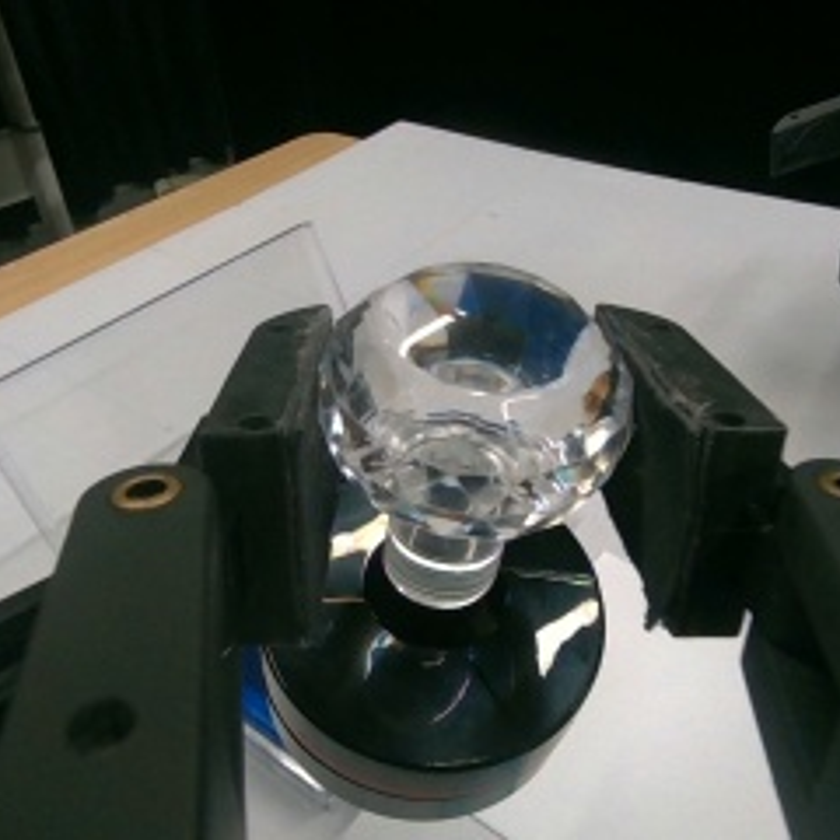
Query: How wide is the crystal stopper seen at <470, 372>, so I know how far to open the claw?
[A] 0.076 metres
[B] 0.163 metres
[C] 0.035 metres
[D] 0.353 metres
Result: [C]
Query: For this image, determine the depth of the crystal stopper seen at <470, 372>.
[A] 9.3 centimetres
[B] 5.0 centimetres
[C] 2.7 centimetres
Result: [A]
